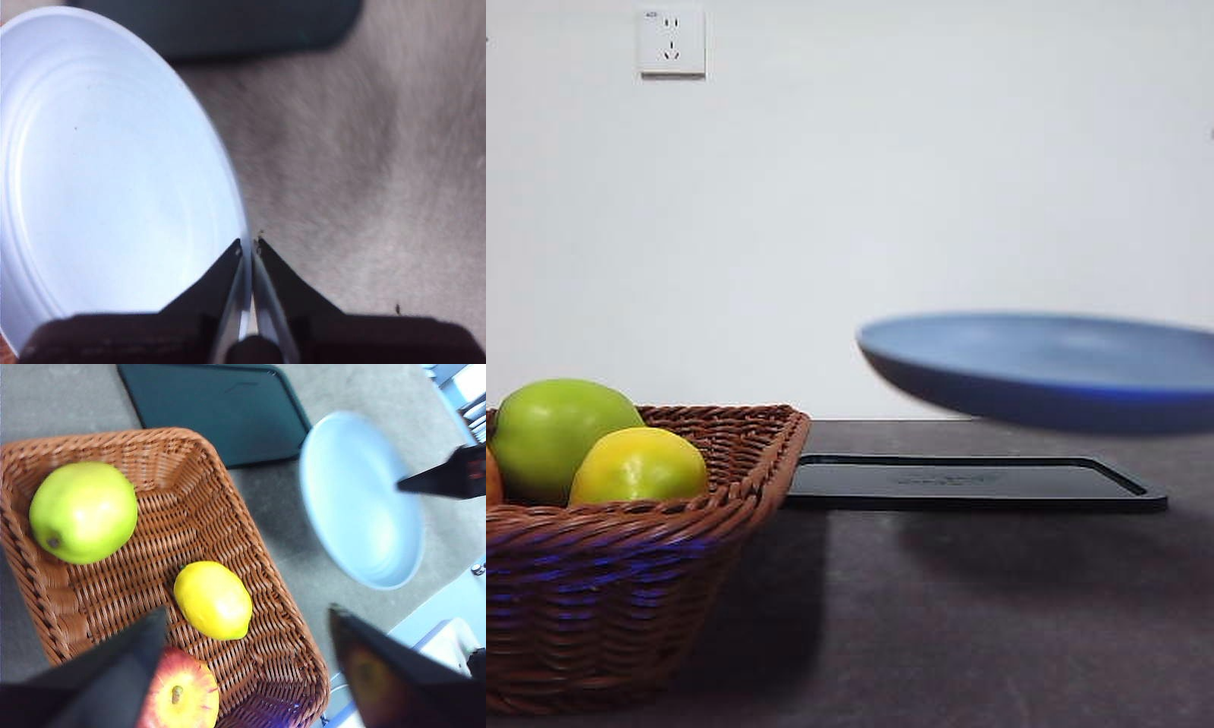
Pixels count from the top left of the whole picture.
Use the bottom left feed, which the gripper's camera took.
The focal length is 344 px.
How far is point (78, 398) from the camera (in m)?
0.366
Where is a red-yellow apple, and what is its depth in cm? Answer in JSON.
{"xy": [178, 694], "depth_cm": 22.8}
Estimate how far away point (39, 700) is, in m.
0.063
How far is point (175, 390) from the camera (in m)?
0.433
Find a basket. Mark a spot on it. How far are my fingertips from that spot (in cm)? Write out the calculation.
Where the fingertips would meet: pixel (248, 615), depth ≈ 13.3 cm
Basket: pixel (250, 562), depth ≈ 33.2 cm
Forward = object depth − fingertip depth = 33.2 − 13.3 = 19.9 cm
Right of the fingertips ≈ 0.2 cm
Down from the fingertips ≈ -1.2 cm
Total distance = √(forward² + right² + down²) = √(19.9² + 0.2² + (-1.2)²) = 19.9 cm
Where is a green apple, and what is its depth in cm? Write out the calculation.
Pixel: (83, 511)
Edges: (46, 550), (122, 474)
Size in pixels = √((122 − 46)² + (550 − 474)²) = 107 px
Physical size ≈ 7.9 cm
Depth = focal length × physical size / size in pixels = 344 × 7.9 / 107 = 25.4 cm
